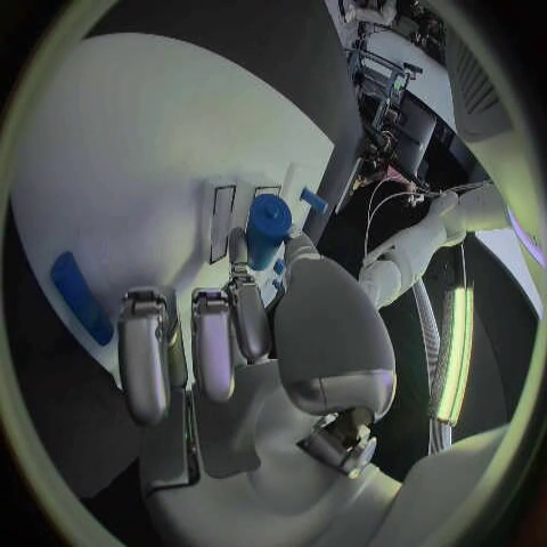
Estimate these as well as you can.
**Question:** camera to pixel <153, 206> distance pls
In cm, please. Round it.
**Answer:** 7 cm

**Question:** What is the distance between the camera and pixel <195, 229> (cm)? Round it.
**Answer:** 11 cm

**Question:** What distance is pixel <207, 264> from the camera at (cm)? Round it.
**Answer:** 14 cm

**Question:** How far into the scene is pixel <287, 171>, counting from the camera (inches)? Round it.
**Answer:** 7 in

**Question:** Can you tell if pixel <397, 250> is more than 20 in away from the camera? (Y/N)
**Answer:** N

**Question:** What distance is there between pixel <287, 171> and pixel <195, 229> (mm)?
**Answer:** 124 mm

